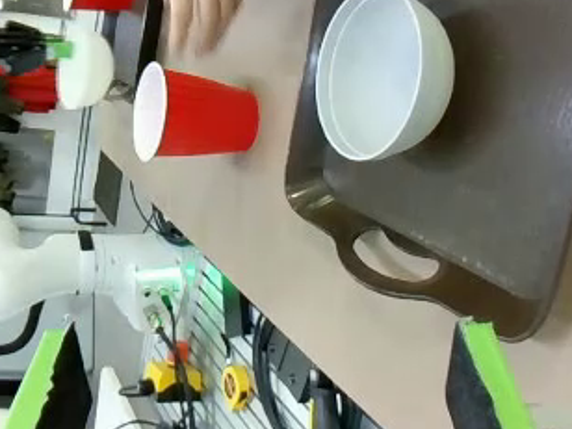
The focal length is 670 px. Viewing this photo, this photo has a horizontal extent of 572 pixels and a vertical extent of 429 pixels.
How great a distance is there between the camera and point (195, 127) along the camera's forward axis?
2.076 ft

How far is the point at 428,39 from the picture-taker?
0.374 metres

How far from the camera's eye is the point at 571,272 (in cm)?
34.1

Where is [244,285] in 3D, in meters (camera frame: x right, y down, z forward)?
(-0.043, 0.073, 0.693)

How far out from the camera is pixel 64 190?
5020 mm

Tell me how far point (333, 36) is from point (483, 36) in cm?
10.8

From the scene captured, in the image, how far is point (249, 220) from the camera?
2.247 feet

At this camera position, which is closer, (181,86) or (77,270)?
(181,86)

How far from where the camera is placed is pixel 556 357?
348 millimetres

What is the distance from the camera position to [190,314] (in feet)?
3.854

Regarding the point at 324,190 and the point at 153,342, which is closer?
the point at 324,190

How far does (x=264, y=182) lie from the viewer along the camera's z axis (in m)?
0.660

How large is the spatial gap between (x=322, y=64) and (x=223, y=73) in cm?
31.3

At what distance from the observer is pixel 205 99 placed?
2.088ft

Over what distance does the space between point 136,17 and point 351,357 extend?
0.719 metres

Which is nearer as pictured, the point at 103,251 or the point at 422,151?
the point at 422,151

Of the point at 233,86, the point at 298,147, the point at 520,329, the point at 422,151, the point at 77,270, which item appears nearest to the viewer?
the point at 520,329

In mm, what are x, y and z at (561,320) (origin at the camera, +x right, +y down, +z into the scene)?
(150, 60, 346)

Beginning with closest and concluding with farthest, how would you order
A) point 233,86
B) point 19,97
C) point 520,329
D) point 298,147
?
point 520,329 → point 298,147 → point 233,86 → point 19,97

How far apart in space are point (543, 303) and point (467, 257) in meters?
0.084

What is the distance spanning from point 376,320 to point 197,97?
27.8 centimetres

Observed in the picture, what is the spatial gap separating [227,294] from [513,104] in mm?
711

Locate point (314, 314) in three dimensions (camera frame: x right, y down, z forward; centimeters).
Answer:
(2.5, 8.6, 57.1)
